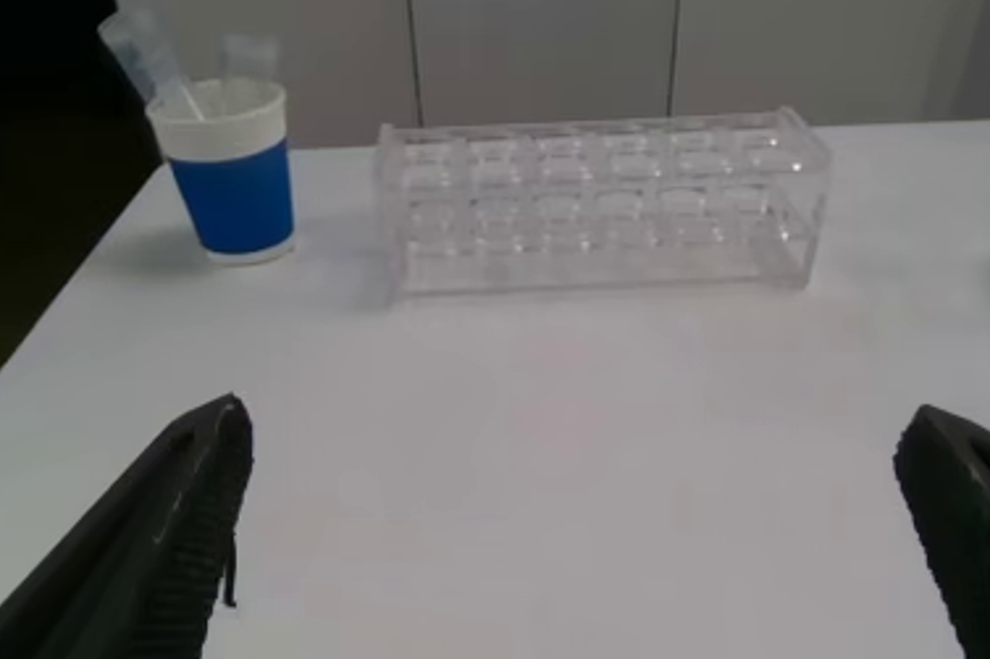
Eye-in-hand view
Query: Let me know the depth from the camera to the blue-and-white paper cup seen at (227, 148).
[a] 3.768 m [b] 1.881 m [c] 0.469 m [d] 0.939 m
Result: [c] 0.469 m
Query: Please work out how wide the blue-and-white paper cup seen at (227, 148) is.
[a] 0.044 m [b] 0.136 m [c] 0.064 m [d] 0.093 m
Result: [c] 0.064 m
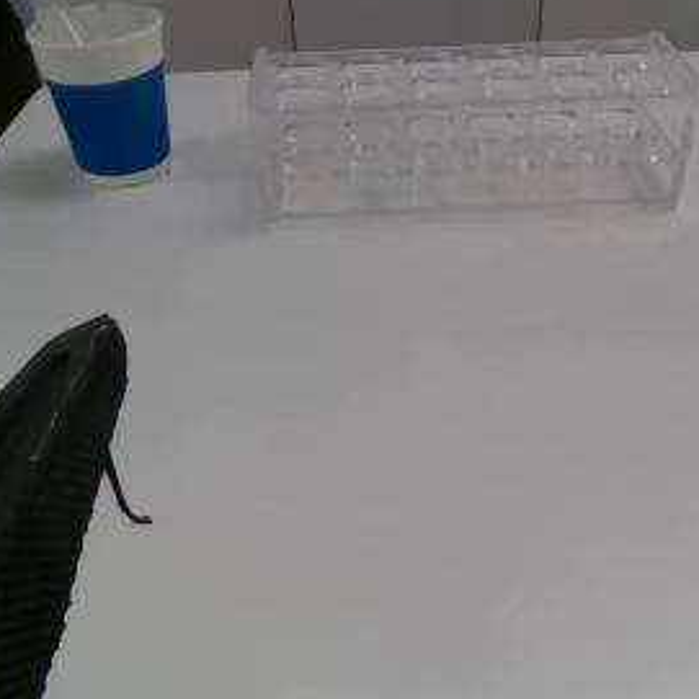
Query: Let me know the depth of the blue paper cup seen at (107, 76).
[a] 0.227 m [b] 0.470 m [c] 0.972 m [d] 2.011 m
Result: [b] 0.470 m
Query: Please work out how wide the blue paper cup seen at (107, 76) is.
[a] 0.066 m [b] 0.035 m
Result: [a] 0.066 m
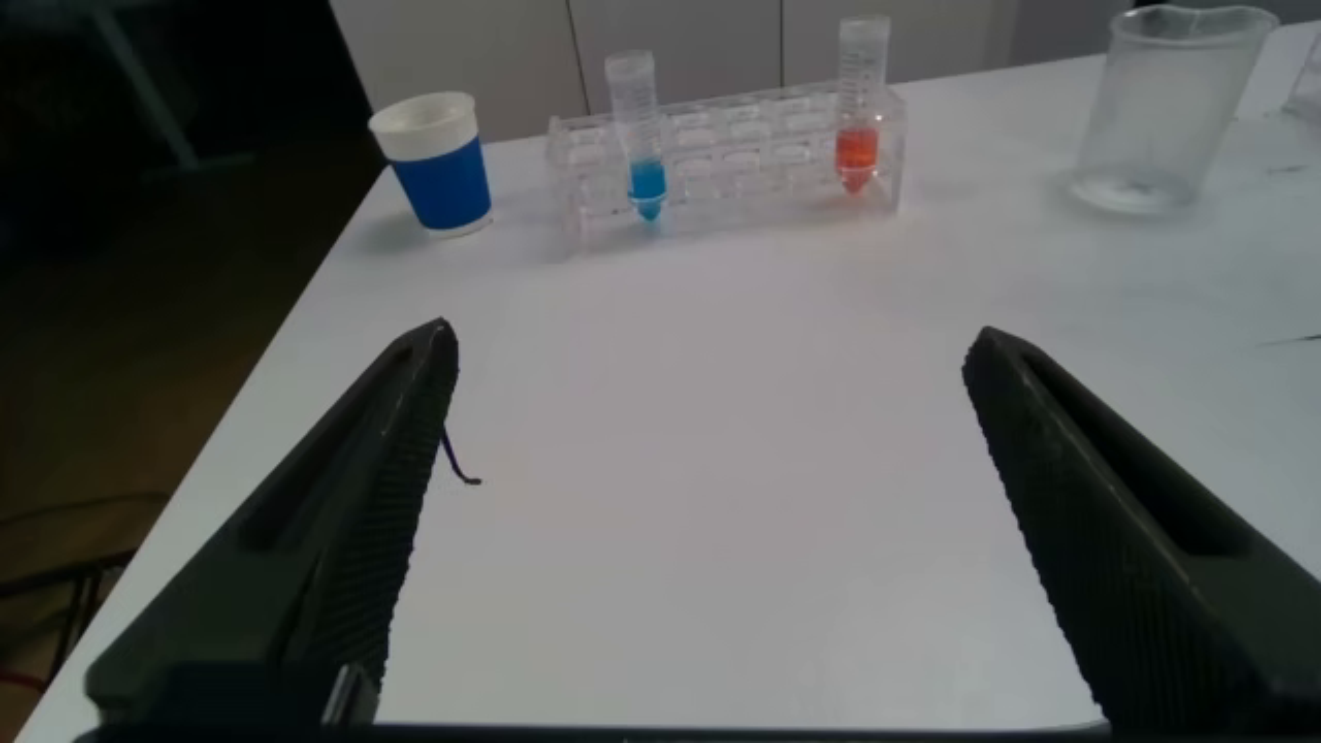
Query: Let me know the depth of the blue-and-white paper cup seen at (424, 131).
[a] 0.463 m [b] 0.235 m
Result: [a] 0.463 m
